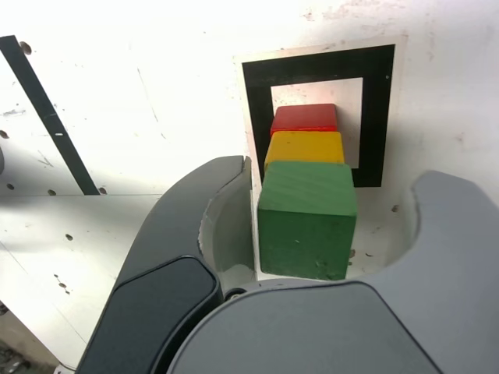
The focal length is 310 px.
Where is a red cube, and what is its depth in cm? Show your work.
Location: (316, 117)
Edge pixels: (272, 121), (335, 116)
Size in pixels = sqrt((335 - 272)^2 + (121 - 116)^2) = 63 px
Real size ≈ 4.0 cm
Depth = focal length * real size / size in pixels = 310 * 4.0 / 63 = 19.7 cm
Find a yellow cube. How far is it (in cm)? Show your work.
Location: (290, 146)
Edge pixels: (267, 150), (341, 144)
Size in pixels = sqrt((341 - 267)^2 + (150 - 144)^2) = 74 px
Real size ≈ 4.0 cm
Depth = focal length * real size / size in pixels = 310 * 4.0 / 74 = 16.8 cm
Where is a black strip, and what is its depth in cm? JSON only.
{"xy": [63, 142], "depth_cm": 27.9}
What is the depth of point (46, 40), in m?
0.225
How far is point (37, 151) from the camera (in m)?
0.291
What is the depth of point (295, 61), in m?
0.202
